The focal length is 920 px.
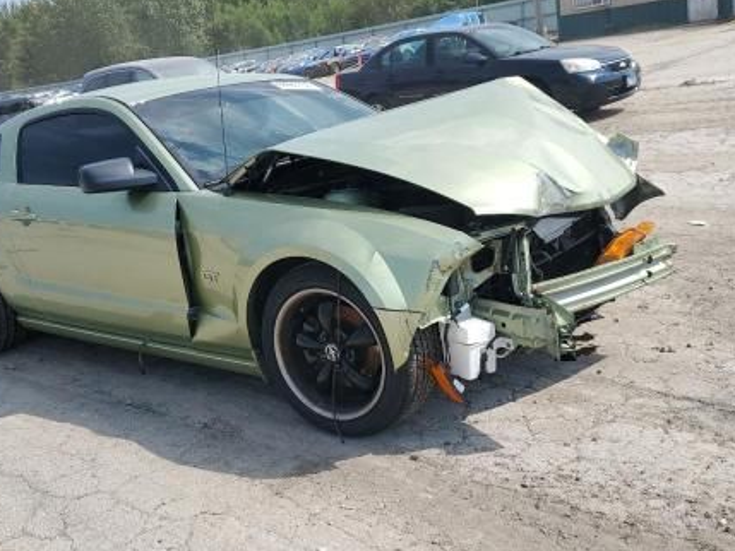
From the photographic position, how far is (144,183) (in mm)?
4402

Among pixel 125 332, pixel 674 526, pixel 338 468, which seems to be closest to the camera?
pixel 674 526

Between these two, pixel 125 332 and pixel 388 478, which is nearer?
pixel 388 478

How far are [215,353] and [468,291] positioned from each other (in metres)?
1.35

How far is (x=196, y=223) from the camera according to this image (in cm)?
435

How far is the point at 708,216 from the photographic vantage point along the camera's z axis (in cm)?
720

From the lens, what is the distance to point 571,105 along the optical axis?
1302 centimetres

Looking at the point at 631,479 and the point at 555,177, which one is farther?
the point at 555,177

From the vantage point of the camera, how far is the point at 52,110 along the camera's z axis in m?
5.34

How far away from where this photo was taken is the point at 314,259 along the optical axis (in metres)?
3.92

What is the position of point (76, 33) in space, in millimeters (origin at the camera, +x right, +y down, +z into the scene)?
(-23036, -19188, 71935)

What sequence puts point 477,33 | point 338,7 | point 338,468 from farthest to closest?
point 338,7 → point 477,33 → point 338,468

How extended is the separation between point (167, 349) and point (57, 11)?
252 ft

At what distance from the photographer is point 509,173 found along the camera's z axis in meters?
4.00

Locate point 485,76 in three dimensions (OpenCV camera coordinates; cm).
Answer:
(171, -290, 1362)

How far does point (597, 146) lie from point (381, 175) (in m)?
1.23

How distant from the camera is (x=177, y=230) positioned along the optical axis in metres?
4.40

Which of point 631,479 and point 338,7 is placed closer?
point 631,479

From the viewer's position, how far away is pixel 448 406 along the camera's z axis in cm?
431

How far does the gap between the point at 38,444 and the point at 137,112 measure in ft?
5.88

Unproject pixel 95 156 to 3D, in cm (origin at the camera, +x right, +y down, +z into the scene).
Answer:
(-149, -65, 498)

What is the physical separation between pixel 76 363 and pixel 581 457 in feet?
10.8

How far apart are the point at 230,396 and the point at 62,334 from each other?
133 centimetres
